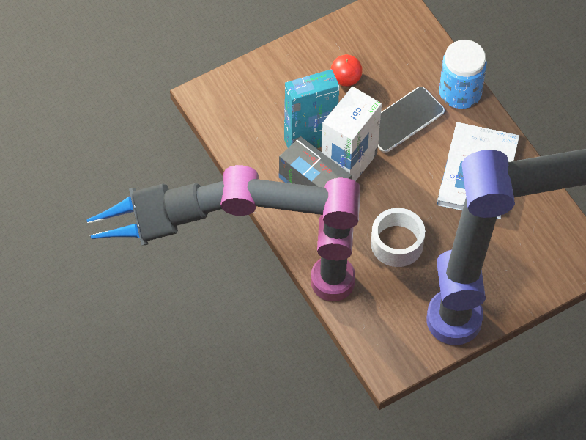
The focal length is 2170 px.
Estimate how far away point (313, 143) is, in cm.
402.0
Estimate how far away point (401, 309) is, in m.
3.874
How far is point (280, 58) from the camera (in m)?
4.141
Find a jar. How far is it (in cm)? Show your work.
Position in the image: (463, 74)
Edge pixels: (458, 108), (467, 40)
Apparent span = √((467 − 458)² + (108 − 40)²) = 69 px
Actual span ≈ 13.5 cm
Depth = focal length × actual span ÷ apparent span = 2170 × 13.5 ÷ 69 = 424.6 cm
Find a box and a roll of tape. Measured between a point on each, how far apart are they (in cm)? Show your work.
Box: at (309, 106), depth ≈ 390.6 cm
Roll of tape: at (401, 221), depth ≈ 394.3 cm
Gap across the image ≈ 26.5 cm
Depth gap = 394.3 − 390.6 = 3.7 cm
Distance = √(gap across the image² + depth gap²) = √(26.5² + 3.7²) = 26.8 cm
